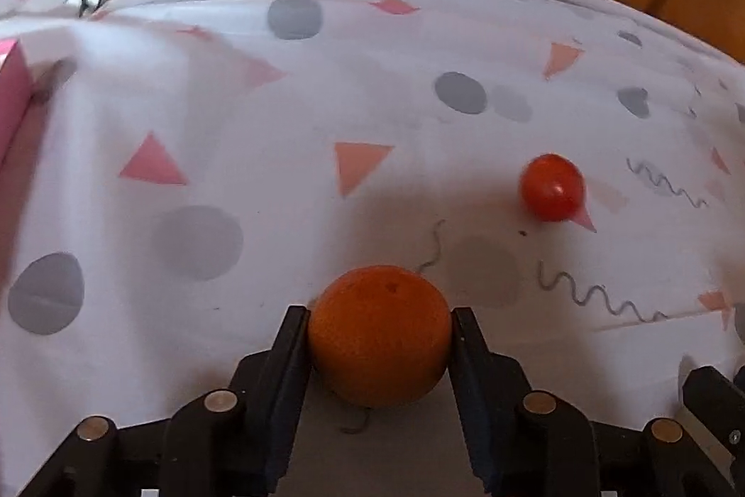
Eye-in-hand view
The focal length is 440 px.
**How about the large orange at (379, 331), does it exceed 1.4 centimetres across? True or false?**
true

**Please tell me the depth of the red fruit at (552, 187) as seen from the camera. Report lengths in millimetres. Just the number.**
170

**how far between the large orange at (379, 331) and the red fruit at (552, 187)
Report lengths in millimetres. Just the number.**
109

